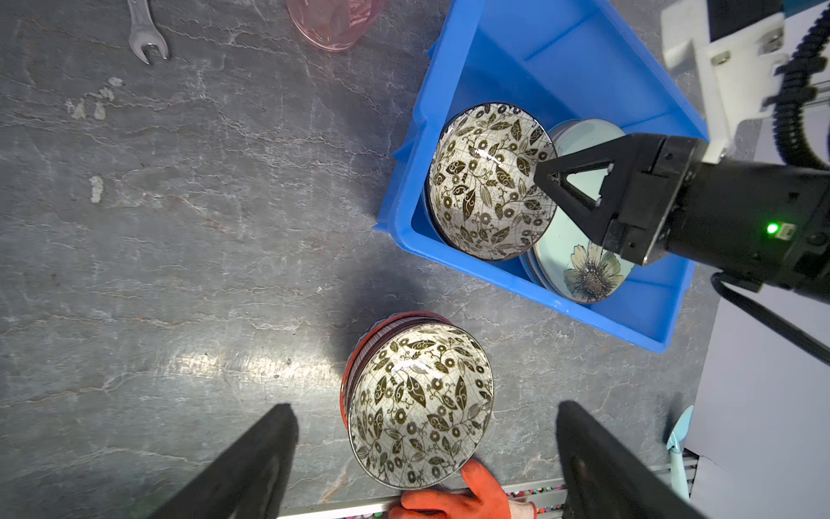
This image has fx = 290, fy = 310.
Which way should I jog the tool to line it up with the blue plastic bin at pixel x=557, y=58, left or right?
right
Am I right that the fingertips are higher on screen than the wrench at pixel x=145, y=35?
no
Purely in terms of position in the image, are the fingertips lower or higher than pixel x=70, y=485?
higher
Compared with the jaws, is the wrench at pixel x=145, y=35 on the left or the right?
left
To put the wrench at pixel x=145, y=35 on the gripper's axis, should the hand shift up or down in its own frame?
up
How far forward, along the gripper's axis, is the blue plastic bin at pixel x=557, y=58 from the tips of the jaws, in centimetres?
28.9 centimetres
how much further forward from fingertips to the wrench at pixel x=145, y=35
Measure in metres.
0.181 metres
